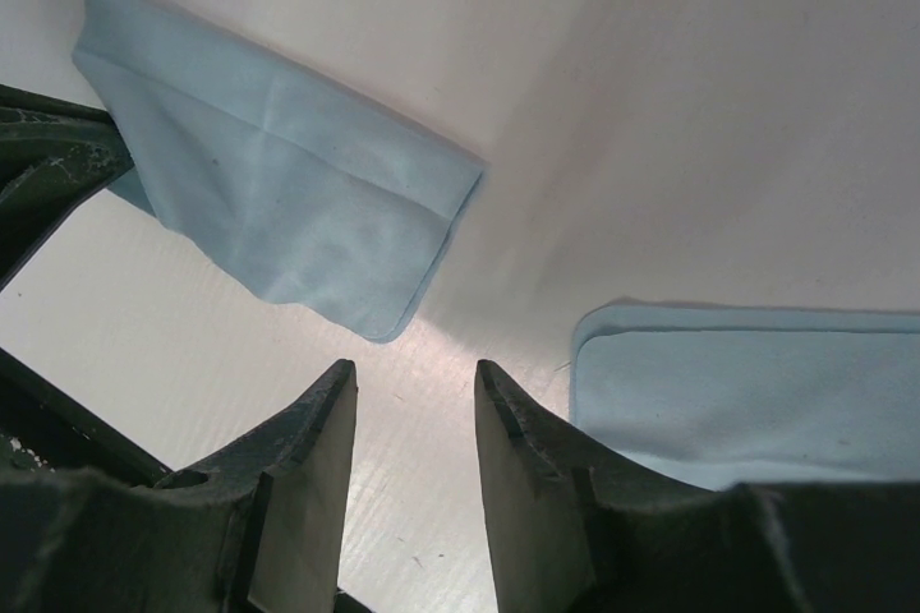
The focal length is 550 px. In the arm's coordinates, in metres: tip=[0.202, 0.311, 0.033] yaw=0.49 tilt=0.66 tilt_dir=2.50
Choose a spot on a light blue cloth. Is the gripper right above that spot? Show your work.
Light blue cloth: pixel (309, 188)
Spot straight below the gripper: (441, 336)
Offset right in the image: about -0.044 m
Offset up in the image: about 0.045 m
Image right, in the arm's axes = (cos(yaw), sin(yaw)) = (cos(0.49), sin(0.49)) = (0.882, 0.471)
Image up, in the arm's axes = (-sin(yaw), cos(yaw)) = (-0.471, 0.882)
Move = offset right * image right + offset up * image up = -0.044 * (0.882, 0.471) + 0.045 * (-0.471, 0.882) = (-0.060, 0.019) m
Target = tip + move = (0.202, 0.311) + (-0.060, 0.019) = (0.142, 0.330) m
Length of the move = sqrt((-0.060)^2 + 0.019^2) = 0.063 m
Lined up (within 0.02 m)? 0.063 >= 0.02, so no
